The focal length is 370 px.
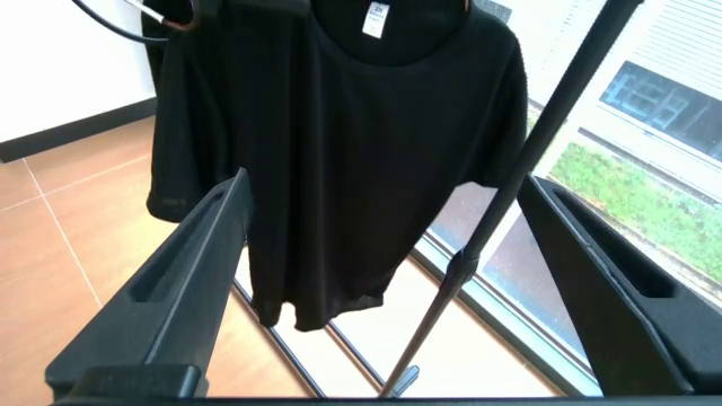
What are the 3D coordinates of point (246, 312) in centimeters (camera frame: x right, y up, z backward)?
(-34.4, -34.2, -115.0)

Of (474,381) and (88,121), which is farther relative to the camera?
(88,121)

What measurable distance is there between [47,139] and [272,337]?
4.219 feet

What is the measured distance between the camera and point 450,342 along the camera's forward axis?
45.48 inches

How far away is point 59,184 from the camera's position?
4.578ft

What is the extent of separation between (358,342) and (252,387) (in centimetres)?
32.7

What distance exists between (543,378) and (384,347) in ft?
1.66

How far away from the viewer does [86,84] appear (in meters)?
1.52

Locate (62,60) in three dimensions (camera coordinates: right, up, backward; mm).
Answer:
(-1150, 569, -1420)

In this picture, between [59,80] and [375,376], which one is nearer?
[375,376]

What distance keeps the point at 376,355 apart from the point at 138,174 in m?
1.18

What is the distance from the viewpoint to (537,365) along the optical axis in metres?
1.14

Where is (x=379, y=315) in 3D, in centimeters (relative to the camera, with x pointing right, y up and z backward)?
(7.9, -36.2, -119.1)

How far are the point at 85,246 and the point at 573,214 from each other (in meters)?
1.50

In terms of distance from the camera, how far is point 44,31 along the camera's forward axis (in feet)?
4.38

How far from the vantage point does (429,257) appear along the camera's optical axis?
131.5 cm

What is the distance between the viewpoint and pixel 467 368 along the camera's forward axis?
1109 millimetres

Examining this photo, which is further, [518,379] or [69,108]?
[69,108]

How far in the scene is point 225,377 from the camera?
3.341 ft

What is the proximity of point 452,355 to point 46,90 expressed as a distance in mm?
1811

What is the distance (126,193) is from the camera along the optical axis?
1.41 meters
